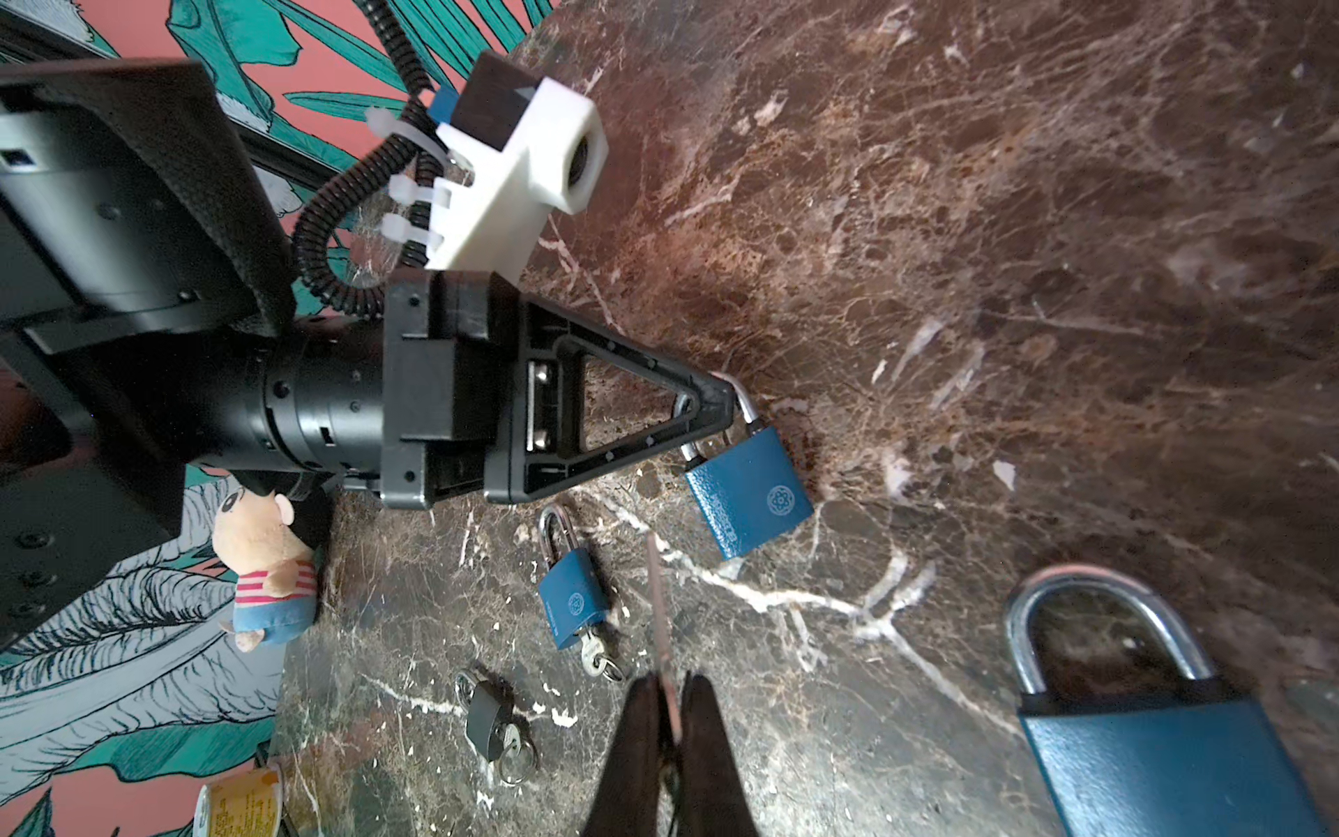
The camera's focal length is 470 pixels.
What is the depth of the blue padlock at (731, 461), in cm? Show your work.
True span ≈ 4.0 cm
Edge pixels: (689, 482), (780, 439)
Apparent span = sqrt((780 - 689)^2 + (482 - 439)^2) = 101 px
Distance = focal length * true span / apparent span = 470 * 4.0 / 101 = 18.6 cm
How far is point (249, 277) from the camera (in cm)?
14.2
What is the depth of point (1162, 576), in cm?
11.8
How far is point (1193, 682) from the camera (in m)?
0.11
